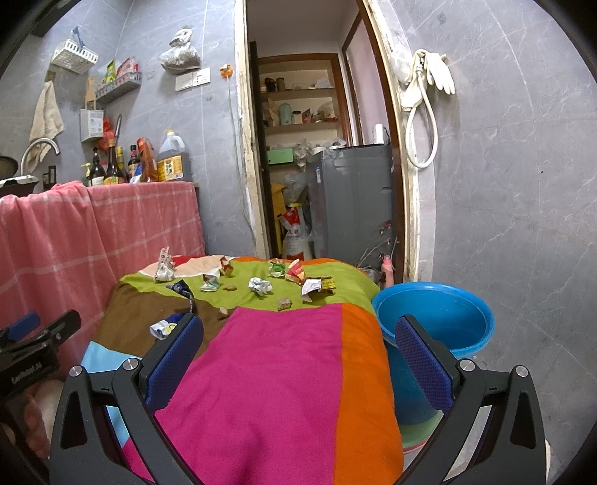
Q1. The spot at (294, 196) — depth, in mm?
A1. About 1892 mm.

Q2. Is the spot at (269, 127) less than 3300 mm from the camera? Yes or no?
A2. Yes.

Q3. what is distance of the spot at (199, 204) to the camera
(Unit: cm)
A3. About 90.3 cm.

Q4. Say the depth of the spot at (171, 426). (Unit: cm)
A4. About 13.9 cm.

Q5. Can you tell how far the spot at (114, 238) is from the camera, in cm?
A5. About 36.2 cm.

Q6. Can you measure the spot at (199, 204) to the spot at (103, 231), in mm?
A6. About 597 mm.

